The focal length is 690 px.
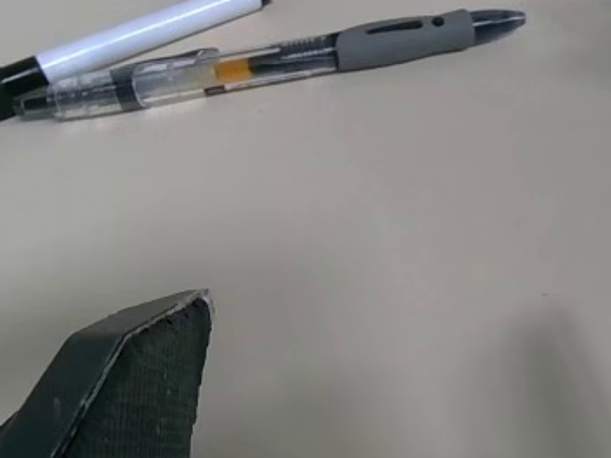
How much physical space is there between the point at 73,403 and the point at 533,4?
0.188m

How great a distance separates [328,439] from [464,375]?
0.097ft

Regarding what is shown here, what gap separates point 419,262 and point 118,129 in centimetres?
9.5

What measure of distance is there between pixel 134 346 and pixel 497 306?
85 mm

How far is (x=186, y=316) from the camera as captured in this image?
0.315ft

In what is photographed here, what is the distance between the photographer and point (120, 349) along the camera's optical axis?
0.244ft

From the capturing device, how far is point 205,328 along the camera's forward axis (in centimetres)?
10.3

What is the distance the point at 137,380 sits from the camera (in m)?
0.077

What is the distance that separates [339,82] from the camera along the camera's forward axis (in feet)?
0.638

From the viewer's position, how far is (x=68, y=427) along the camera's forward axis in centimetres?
6.5

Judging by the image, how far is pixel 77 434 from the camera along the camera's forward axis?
0.211 ft

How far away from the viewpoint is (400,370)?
0.434 ft

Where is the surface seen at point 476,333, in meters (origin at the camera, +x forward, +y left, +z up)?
(0.136, -0.035, -0.022)

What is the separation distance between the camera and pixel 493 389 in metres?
0.128

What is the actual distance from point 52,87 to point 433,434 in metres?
0.139

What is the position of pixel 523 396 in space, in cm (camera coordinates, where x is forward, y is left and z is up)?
(12.6, -4.2, -3.2)

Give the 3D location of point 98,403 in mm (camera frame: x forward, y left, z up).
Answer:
(68, 20, -17)
